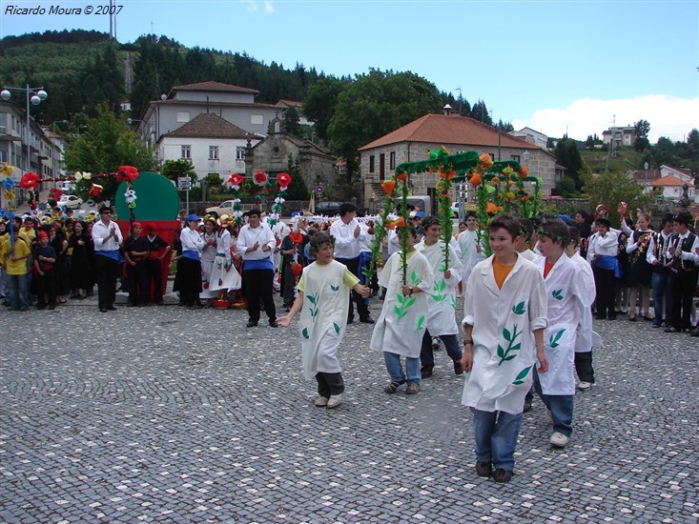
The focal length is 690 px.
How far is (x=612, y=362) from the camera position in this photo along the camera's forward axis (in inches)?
355

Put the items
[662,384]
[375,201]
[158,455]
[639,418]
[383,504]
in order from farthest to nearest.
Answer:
1. [375,201]
2. [662,384]
3. [639,418]
4. [158,455]
5. [383,504]

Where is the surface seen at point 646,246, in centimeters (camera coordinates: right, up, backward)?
(543, 29, -1255)

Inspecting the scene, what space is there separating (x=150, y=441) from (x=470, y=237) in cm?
897

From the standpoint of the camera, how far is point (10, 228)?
13.9m

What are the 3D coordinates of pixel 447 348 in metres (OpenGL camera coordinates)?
(1.17, -1.03, -8.20)

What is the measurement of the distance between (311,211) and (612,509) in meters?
20.3

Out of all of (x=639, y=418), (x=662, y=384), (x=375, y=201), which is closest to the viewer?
(x=639, y=418)

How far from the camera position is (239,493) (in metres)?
4.66

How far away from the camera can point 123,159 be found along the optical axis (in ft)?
141

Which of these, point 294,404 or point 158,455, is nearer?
point 158,455

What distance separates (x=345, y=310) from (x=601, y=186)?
41884mm

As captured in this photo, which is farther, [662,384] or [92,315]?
[92,315]

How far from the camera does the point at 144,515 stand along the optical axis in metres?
4.29

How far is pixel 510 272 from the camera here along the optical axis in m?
4.88

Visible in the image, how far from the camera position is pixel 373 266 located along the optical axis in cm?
829

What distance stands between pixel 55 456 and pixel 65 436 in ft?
1.73

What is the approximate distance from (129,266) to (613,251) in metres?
9.66

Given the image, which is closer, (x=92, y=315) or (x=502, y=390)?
(x=502, y=390)

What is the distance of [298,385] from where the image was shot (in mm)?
7773

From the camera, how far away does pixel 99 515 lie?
4289mm

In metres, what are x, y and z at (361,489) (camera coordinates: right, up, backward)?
(0.09, -1.57, -4.73)

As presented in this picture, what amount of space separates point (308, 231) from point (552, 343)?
9147 mm
